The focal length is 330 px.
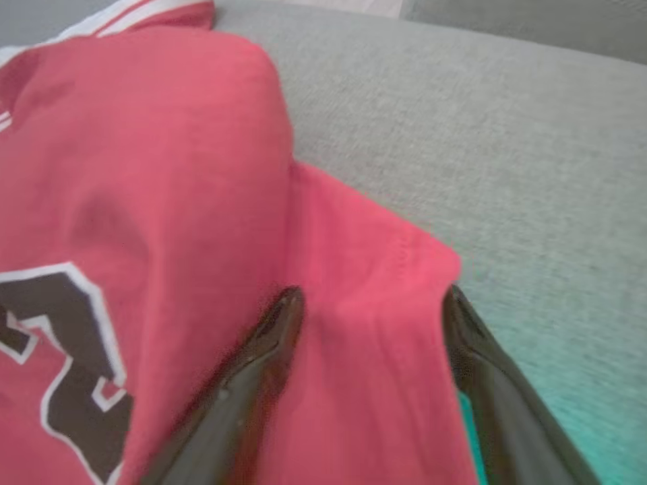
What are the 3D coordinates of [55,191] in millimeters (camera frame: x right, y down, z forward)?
(-72, -13, 98)

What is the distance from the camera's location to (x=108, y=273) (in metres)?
0.088

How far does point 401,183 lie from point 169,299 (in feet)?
0.311

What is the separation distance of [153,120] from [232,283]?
49 millimetres

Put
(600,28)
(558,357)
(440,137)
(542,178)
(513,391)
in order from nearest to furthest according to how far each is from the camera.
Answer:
(513,391) < (558,357) < (542,178) < (440,137) < (600,28)

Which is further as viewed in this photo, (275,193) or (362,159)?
(362,159)

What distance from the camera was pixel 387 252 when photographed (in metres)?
0.107

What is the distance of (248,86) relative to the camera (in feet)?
0.362

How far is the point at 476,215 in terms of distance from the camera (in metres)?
0.119

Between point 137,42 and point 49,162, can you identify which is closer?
point 49,162

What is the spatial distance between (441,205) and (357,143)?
50 millimetres

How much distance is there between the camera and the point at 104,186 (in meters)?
0.086

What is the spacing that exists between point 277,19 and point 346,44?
0.208ft

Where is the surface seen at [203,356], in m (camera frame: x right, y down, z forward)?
(-0.028, 0.027, 0.080)

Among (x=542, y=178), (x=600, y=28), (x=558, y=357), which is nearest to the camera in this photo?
(x=558, y=357)

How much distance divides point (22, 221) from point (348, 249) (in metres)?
0.091

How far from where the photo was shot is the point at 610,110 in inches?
5.38

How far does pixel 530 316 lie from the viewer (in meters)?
0.096

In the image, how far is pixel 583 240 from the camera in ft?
0.346

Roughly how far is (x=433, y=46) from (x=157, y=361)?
203 mm

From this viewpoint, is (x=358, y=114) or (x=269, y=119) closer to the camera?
(x=269, y=119)

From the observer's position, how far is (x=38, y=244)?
9.7cm

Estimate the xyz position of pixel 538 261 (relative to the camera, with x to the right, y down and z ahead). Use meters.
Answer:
(0.073, 0.006, 0.105)
